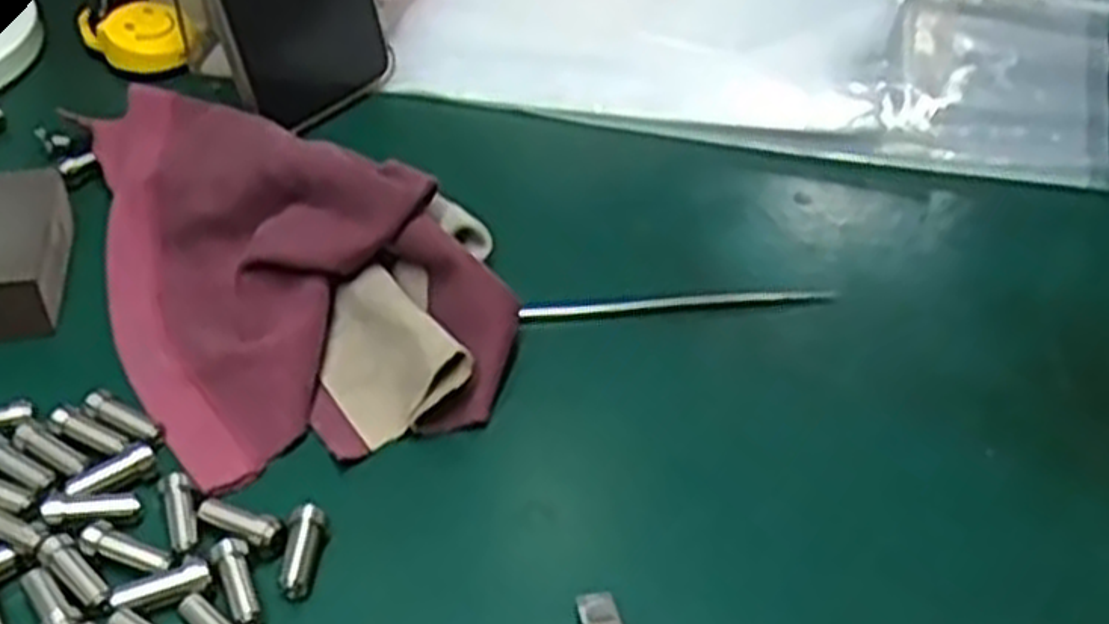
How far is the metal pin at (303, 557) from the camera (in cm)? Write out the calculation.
Endpoints: (311, 502), (294, 601)
Physical span ≈ 2.8 cm
Span in the image = √((311 - 294)² + (601 - 502)²) = 100 px
Focal length ≈ 1190 px
Distance = focal length × physical span / span in the image = 1190 × 2.8 / 100 = 33.3 cm
